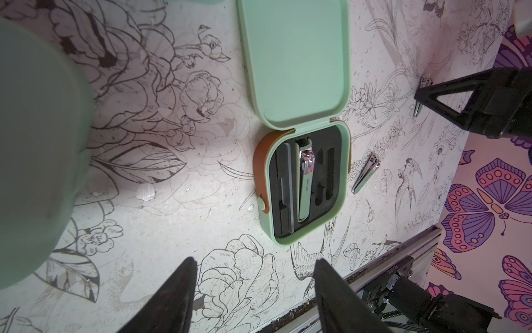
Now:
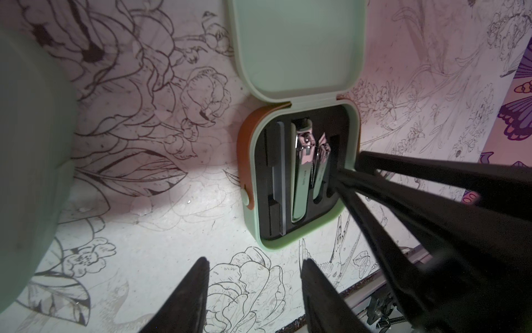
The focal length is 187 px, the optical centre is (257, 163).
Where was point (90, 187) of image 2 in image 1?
[102, 174]
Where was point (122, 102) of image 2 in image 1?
[131, 101]
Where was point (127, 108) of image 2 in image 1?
[135, 106]
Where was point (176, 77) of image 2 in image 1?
[176, 79]
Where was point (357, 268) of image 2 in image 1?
[347, 260]
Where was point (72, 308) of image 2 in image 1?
[84, 284]
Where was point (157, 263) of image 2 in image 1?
[159, 246]
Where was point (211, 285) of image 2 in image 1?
[208, 270]
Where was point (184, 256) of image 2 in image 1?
[183, 240]
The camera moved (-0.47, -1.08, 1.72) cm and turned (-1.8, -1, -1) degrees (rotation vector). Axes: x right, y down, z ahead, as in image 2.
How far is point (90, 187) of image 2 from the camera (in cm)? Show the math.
Same point in image 1: (102, 174)
Lens distortion: small
With the camera's turn undone = (102, 174) rotated by (1.8, 1, 1) degrees = (107, 165)
Disparity in y = 165 - 187 = -22 px
Pixels from centre = 165 - 163 = 2 px
Depth = (focal length × move down - pixels from centre × move ahead) / disparity = (187 × (-1.08) - 2 × 1.72) / (-22) = (-201.96 - 3.44) / (-22) = -205.4 / (-22) = 9.3 cm
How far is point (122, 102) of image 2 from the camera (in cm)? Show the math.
Same point in image 1: (131, 101)
Lens distortion: small
With the camera's turn undone = (131, 101) rotated by (1.8, 1, 1) degrees = (135, 93)
Disparity in x = 135 - 122 = 13 px
Pixels from centre = 135 - 257 = -122 px
Depth = (focal length × move right - pixels from centre × move ahead) / disparity = (187 × (-0.47) - (-122) × 1.72) / 13 = (-87.89 - (-209.84)) / 13 = 121.95 / 13 = 9.4 cm
